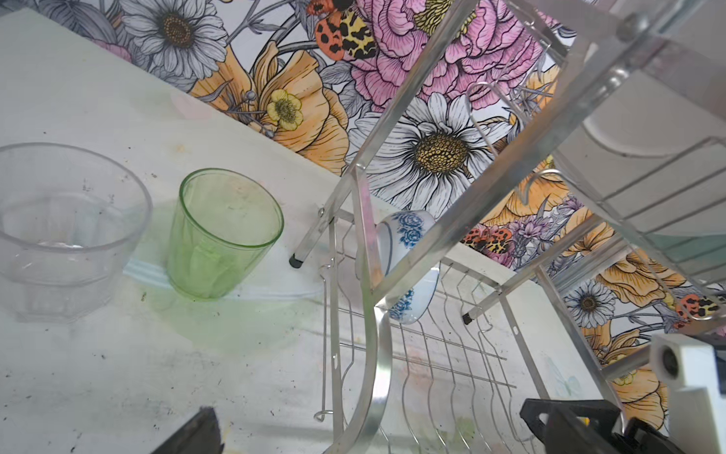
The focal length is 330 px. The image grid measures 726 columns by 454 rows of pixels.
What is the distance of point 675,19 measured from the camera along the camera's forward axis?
0.115 metres

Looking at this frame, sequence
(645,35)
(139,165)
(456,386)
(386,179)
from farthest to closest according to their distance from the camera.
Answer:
(386,179)
(456,386)
(139,165)
(645,35)

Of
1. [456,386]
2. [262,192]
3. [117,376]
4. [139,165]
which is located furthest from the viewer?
[456,386]

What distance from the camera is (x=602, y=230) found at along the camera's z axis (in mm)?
803

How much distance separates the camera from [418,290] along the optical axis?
12.02 inches

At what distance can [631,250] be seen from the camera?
795mm

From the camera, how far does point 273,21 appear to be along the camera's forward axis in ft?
1.596

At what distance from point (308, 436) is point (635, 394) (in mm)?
789

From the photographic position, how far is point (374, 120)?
58.5 cm

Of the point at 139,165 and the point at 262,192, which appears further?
the point at 139,165

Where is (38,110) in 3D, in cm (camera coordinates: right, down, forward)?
(-31.3, -10.4, 34.8)

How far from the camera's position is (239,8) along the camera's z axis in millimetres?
475

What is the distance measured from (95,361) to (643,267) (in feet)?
3.364

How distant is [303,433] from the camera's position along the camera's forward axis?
0.284 meters

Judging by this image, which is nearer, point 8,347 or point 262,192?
point 8,347

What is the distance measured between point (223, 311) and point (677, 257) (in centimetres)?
35.1

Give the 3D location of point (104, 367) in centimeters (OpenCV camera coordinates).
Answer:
(-17.9, 9.2, 24.0)

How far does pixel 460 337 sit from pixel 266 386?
32.0 cm

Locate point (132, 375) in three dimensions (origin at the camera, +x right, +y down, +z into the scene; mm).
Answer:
(-164, 101, 246)

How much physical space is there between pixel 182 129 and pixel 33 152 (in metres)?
0.234

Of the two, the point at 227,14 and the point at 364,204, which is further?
the point at 227,14

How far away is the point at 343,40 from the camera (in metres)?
0.505

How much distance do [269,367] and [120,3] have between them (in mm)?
482
